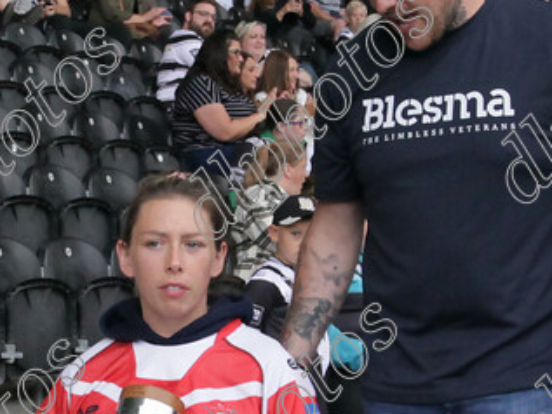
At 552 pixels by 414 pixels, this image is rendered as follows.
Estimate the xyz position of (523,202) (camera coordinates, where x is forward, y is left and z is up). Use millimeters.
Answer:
(2437, -426, 7)

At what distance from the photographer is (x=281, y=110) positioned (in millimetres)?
7980

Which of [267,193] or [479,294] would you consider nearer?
[479,294]

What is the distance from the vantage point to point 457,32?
2.50 meters

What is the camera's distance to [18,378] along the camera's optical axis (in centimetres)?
567

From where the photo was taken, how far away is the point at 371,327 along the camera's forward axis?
2613 mm

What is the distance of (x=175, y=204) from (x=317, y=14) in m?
9.76

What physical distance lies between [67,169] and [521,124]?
5333mm

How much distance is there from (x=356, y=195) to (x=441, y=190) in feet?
0.97

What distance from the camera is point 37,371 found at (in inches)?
219

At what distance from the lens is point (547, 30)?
8.13 feet

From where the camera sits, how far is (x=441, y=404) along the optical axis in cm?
244

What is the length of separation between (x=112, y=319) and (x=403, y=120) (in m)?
0.66

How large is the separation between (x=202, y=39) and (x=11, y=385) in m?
4.17

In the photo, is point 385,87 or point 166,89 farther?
point 166,89

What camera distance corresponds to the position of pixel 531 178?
2.43 meters

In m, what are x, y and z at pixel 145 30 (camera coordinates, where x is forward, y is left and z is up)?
(10.43, 0.96, 1.30)

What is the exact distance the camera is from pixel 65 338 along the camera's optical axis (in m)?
5.79

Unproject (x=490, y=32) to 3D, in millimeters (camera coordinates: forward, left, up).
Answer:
(2490, -376, 307)

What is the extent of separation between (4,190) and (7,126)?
0.75 m

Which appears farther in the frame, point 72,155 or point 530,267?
point 72,155

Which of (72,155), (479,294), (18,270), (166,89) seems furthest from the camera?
(166,89)

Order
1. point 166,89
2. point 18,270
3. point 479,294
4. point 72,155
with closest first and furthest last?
1. point 479,294
2. point 18,270
3. point 72,155
4. point 166,89
